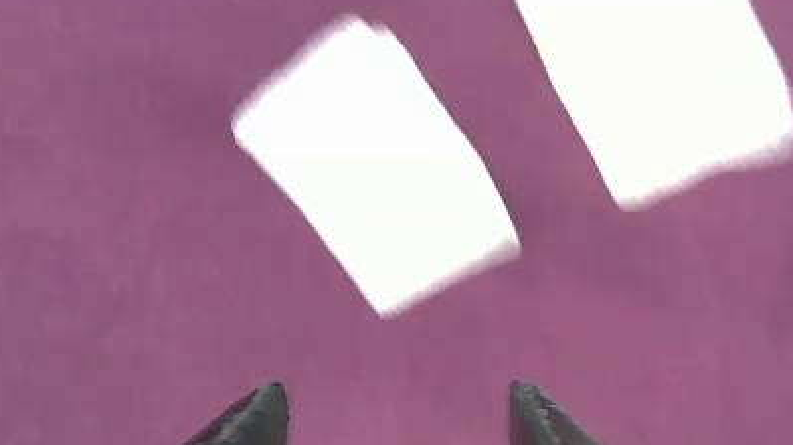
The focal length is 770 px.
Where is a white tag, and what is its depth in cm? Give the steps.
Position in the image: (347, 125)
Edge pixels: (293, 59), (458, 279)
Span in pixels = sqrt((458 - 293)^2 + (279 - 59)^2) = 275 px
Real span ≈ 7.3 cm
Depth = focal length * real span / span in pixels = 770 * 7.3 / 275 = 20.4 cm
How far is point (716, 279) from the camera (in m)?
0.204
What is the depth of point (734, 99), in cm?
18.9
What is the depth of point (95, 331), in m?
0.232
